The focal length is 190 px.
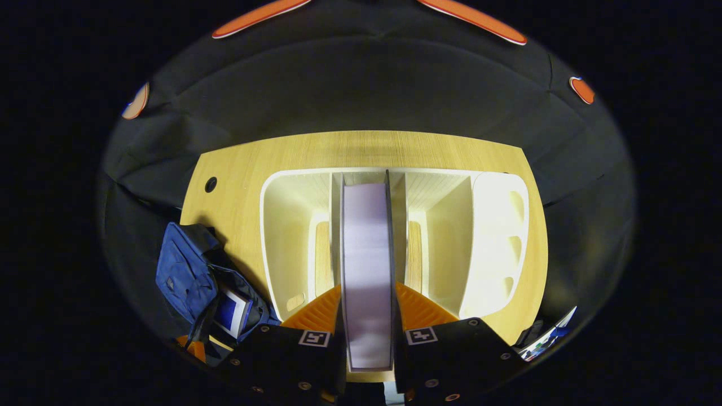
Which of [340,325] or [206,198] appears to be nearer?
[340,325]

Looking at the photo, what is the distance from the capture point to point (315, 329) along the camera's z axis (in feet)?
0.25

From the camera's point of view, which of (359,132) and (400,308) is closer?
(400,308)

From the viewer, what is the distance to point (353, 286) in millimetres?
124

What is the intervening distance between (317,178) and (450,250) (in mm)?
217

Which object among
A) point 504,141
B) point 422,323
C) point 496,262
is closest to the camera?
point 422,323

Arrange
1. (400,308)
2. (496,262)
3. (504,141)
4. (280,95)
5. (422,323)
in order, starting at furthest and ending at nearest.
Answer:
1. (504,141)
2. (280,95)
3. (496,262)
4. (400,308)
5. (422,323)

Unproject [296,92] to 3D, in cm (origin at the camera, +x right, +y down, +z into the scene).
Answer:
(-11.2, -22.5, 23.9)

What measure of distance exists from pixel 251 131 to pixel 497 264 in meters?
0.58

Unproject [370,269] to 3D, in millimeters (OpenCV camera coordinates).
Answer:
(7, 53, 129)

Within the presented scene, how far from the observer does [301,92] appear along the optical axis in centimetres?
24.1

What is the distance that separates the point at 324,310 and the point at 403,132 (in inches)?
17.91

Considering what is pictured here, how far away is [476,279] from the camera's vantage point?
180 mm

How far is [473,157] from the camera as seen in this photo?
403mm

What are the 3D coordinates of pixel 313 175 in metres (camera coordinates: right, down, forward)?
(-0.054, -0.041, 0.194)

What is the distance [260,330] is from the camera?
0.06 metres

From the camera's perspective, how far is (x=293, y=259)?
27.5 cm

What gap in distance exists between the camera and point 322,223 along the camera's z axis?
1.152ft

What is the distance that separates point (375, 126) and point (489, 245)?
36.7cm

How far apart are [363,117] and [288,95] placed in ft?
0.56

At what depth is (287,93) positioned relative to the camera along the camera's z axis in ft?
0.78

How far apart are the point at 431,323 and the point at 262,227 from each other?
0.654 feet

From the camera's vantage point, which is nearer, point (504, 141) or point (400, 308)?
point (400, 308)
